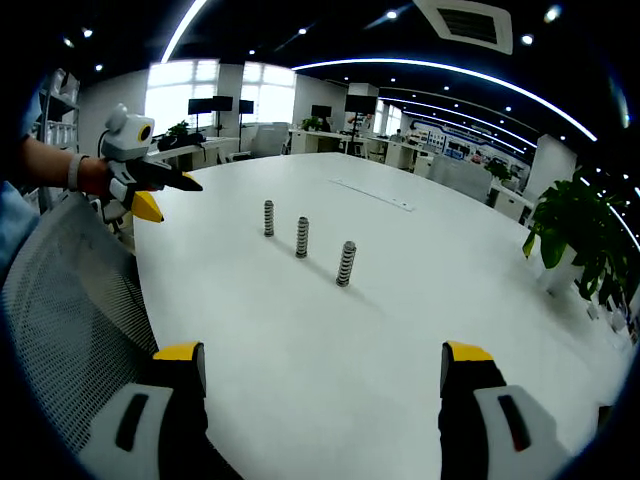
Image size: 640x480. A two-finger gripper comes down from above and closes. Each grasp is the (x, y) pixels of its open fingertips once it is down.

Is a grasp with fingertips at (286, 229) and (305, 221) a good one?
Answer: No

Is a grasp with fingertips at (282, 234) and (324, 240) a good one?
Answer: Yes

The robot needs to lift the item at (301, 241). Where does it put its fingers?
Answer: [[290, 243], [313, 233]]

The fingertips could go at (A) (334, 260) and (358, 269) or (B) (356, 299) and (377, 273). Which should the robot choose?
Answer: A

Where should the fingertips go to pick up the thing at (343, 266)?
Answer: [[330, 259], [361, 270]]

